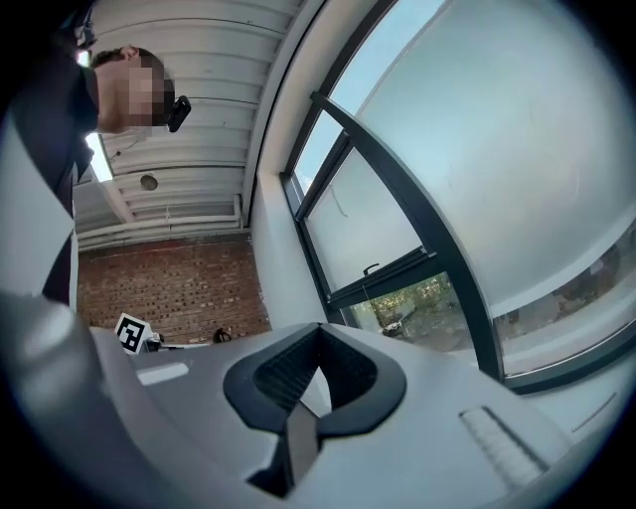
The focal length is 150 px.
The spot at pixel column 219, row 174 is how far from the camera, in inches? 60.7 inches from the camera.
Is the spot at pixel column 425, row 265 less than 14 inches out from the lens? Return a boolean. false
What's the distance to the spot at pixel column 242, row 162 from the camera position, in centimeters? The spot at pixel column 242, row 162 sits about 155.2 centimeters away.
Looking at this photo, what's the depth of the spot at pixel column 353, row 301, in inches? Depth: 34.8 inches.
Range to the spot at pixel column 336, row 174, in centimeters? Estimated at 97.3 centimeters.
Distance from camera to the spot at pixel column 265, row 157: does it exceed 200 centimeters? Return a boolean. false
